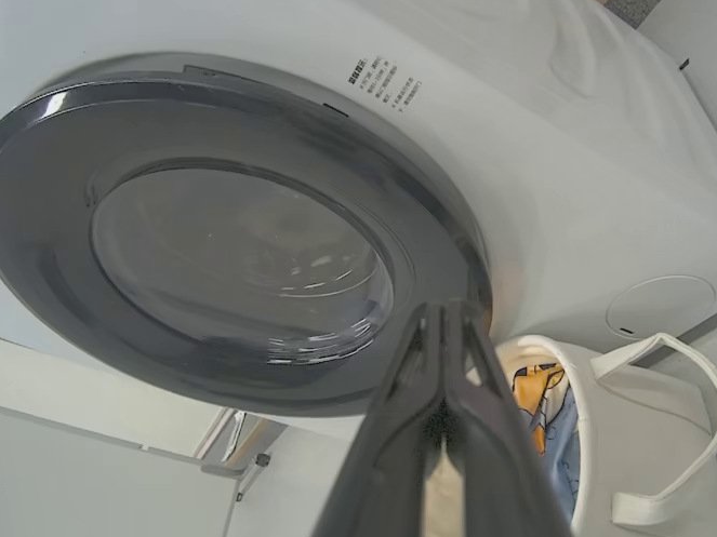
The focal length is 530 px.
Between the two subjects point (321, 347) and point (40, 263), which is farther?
point (321, 347)

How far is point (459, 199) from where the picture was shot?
0.428m

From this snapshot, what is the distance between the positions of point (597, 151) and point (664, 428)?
0.813 ft

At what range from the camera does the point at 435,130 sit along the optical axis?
413 mm

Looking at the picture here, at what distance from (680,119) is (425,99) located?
1.112ft

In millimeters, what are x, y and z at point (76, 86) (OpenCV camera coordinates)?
(-201, -131, 408)

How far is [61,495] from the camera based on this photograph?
6.776 ft

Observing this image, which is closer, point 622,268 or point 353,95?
point 353,95

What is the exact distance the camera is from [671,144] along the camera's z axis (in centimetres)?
46.7

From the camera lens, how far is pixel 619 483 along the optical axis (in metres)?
0.384

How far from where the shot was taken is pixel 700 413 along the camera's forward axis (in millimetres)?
466

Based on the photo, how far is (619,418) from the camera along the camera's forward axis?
1.364ft

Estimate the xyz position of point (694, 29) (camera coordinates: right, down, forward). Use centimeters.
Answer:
(58.0, -41.6, 81.6)

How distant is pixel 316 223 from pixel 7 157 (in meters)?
0.252

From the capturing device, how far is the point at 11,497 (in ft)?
6.574

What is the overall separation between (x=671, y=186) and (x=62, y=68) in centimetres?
49.9

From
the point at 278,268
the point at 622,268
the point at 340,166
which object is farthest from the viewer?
the point at 278,268

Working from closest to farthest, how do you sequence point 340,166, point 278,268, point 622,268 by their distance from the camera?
point 340,166 < point 622,268 < point 278,268

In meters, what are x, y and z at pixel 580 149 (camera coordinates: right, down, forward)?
(0.178, -0.096, 0.402)

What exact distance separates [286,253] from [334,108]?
229 mm

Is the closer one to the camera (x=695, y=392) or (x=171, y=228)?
(x=695, y=392)

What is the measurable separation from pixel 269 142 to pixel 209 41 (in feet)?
0.269

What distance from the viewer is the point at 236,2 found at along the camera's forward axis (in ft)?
1.220
